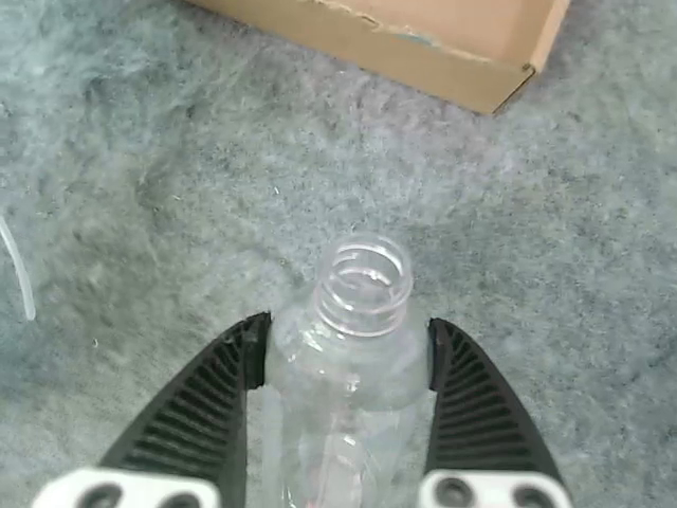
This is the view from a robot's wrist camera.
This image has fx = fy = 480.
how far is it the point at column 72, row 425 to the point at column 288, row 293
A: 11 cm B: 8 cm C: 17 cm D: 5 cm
A: 11 cm
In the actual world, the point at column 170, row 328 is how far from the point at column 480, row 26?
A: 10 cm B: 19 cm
B: 19 cm
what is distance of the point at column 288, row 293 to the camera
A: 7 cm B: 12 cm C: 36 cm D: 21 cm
D: 21 cm
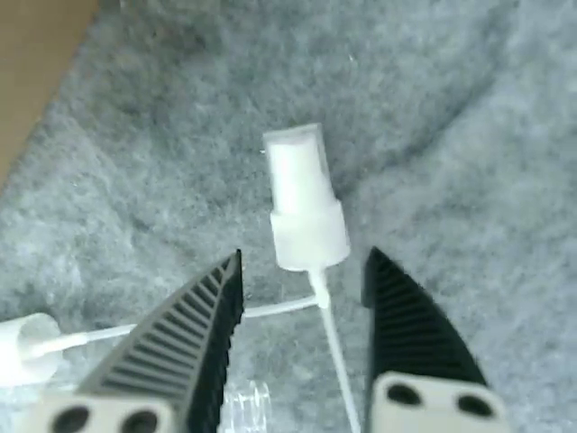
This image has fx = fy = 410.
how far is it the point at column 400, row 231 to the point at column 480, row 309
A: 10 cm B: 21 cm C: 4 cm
C: 4 cm
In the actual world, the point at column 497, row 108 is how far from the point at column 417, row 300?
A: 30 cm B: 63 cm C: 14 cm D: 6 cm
D: 6 cm
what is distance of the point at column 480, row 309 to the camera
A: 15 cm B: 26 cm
A: 15 cm
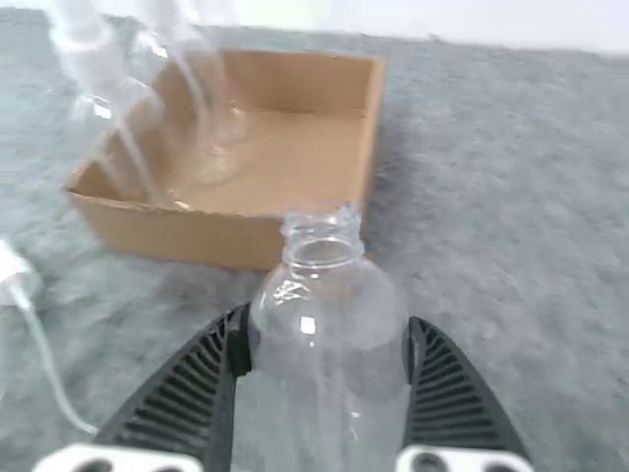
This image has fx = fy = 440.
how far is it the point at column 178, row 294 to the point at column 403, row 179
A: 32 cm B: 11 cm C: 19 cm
C: 19 cm
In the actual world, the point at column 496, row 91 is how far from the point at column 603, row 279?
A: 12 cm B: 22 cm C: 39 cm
B: 22 cm
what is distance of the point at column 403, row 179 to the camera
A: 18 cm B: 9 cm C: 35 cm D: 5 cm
C: 35 cm
